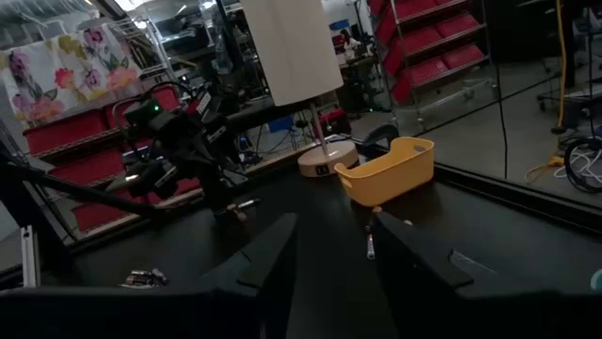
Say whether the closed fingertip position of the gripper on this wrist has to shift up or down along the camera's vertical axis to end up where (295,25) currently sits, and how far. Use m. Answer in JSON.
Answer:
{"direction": "up", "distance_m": 0.288}

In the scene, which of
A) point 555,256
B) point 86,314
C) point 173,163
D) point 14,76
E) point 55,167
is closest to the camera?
point 86,314

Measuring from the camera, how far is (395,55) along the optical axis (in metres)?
3.370

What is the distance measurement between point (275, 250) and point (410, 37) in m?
3.695

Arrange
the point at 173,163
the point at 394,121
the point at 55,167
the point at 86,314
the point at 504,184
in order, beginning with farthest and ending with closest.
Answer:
the point at 394,121 → the point at 55,167 → the point at 173,163 → the point at 504,184 → the point at 86,314

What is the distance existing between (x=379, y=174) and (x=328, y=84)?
9.77 inches

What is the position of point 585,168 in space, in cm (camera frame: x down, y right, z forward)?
(-1.8, 156.2, 168.7)

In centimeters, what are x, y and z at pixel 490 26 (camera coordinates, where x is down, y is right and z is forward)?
(-169.0, 217.7, 355.1)

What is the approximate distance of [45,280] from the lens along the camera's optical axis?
60.3cm

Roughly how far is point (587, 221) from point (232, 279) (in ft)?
1.283

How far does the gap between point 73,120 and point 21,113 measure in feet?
0.930

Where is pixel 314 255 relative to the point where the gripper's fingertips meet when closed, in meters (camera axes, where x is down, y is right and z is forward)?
(0.095, 0.003, 0.302)

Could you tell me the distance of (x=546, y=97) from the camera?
2.854 m

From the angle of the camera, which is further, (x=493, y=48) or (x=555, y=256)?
(x=493, y=48)

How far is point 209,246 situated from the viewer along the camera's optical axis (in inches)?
20.83

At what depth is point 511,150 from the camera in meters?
2.321

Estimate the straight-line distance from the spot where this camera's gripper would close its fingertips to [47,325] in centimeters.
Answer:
8.4

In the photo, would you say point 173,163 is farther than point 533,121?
No

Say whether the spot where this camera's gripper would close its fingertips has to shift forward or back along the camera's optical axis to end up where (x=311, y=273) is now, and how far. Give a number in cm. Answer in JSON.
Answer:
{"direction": "forward", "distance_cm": 27.1}

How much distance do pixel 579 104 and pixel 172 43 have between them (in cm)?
410.5

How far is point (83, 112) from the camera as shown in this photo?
224.3cm

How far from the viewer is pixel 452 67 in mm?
3478

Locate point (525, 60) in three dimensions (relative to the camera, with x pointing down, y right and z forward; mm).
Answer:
(-1273, 2542, 3491)

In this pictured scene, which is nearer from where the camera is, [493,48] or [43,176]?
[43,176]

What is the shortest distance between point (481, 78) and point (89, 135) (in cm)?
418.7

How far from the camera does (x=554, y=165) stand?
1.933m

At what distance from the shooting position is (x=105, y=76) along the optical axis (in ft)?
7.274
